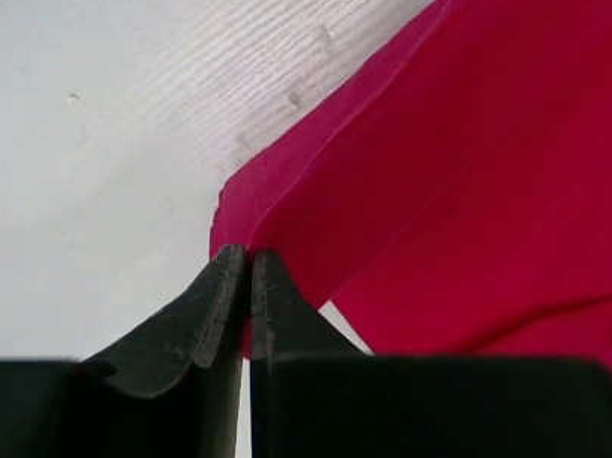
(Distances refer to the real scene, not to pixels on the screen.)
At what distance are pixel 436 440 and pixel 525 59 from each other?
0.217 meters

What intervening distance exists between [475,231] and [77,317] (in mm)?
200

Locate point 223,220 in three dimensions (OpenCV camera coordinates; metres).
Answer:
(-0.036, -0.004, 0.260)

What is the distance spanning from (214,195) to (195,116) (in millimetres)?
37

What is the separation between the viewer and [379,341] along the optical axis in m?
0.275

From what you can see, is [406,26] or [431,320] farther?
[431,320]

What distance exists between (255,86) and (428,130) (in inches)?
2.96

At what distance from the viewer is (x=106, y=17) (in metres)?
0.247

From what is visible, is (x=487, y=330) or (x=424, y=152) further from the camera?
(x=487, y=330)

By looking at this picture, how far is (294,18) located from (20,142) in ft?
0.472

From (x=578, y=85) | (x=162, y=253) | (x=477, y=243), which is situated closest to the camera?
(x=578, y=85)

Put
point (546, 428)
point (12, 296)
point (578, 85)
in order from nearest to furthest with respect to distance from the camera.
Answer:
point (546, 428), point (578, 85), point (12, 296)

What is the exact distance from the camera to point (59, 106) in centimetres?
26.4

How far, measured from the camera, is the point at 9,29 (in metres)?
0.255

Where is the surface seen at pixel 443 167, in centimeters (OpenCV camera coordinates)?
(5.5, -2.5, 24.0)

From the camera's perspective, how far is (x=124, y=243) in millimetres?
282

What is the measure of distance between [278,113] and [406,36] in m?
0.062

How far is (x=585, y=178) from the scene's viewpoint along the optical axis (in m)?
0.241

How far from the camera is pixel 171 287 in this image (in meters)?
0.287

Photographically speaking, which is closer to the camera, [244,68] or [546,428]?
[546,428]

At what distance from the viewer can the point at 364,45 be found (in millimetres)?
238

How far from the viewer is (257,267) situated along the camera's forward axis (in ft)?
0.432

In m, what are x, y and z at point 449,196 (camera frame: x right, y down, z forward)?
(0.059, -0.014, 0.246)
